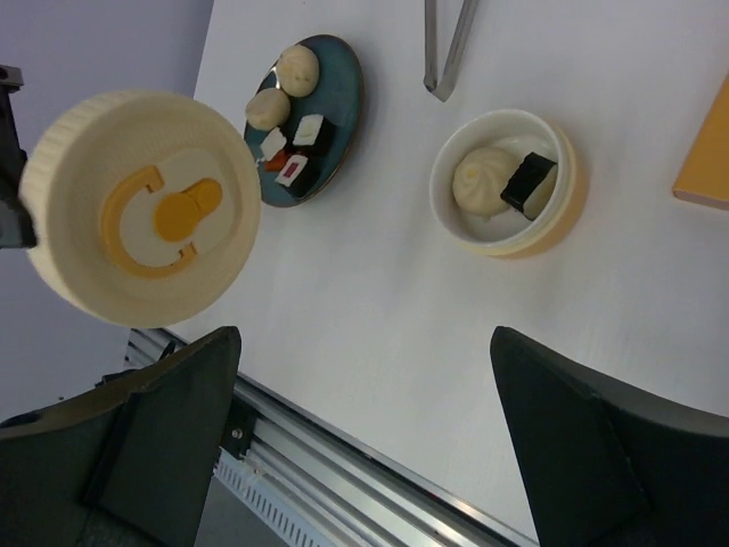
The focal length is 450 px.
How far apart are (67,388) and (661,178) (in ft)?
3.016

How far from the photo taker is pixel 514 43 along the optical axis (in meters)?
0.404

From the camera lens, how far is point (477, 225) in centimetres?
38.5

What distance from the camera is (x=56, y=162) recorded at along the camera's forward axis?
171 millimetres

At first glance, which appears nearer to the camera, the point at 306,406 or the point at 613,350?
the point at 613,350

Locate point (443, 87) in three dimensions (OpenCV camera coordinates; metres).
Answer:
(0.073, -0.186, 0.433)

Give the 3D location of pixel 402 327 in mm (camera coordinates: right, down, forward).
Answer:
(33, 49, 446)

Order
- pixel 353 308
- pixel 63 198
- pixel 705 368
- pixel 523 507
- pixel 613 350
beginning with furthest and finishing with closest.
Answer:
pixel 353 308 → pixel 523 507 → pixel 613 350 → pixel 705 368 → pixel 63 198

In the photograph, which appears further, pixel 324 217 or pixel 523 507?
pixel 324 217

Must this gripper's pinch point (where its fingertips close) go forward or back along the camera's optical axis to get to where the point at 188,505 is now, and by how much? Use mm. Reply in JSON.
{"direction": "back", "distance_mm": 42}

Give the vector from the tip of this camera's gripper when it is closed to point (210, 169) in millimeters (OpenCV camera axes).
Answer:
(-79, -75, 76)

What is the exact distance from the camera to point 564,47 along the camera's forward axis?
1.225 feet

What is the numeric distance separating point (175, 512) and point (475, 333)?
0.327 metres

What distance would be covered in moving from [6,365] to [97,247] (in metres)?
0.710

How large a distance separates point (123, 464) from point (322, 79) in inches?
21.52

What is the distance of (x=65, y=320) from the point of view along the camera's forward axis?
0.758 meters

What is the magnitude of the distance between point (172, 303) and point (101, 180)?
7.0 centimetres

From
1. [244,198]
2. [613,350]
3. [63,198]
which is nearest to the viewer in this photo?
[63,198]

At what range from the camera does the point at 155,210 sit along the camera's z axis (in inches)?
8.17

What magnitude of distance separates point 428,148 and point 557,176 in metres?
0.170

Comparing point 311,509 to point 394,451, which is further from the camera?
point 311,509

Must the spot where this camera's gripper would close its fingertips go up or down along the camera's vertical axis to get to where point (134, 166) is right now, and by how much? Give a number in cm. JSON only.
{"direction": "up", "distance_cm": 6.8}

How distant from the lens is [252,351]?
0.595 meters

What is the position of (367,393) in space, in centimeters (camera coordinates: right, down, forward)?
(-0.2, 12.0, 46.5)

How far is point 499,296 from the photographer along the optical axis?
0.386 m

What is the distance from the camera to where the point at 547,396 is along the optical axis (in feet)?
0.340

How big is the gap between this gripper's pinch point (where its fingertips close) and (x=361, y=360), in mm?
332
